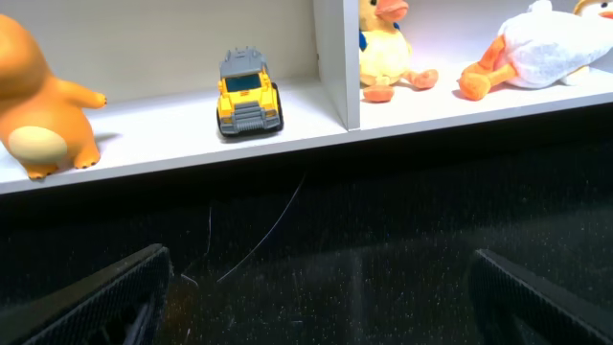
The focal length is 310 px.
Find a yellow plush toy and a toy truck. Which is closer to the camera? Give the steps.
Yellow plush toy: at (386, 51), depth ~ 34.9 cm
Toy truck: at (250, 111), depth ~ 28.9 cm
Depths: 28.9 < 34.9
Answer: toy truck
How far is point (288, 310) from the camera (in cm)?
25.4
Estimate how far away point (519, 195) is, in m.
0.338
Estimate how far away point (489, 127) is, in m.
0.467
